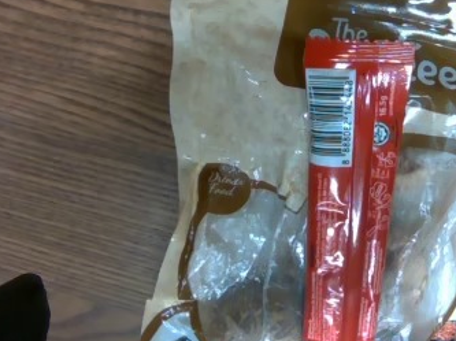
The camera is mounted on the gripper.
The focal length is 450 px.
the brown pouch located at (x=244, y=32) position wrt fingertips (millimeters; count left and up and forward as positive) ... (+10, +38, +85)
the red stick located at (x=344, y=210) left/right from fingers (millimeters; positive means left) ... -25
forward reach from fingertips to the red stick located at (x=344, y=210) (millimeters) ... 58
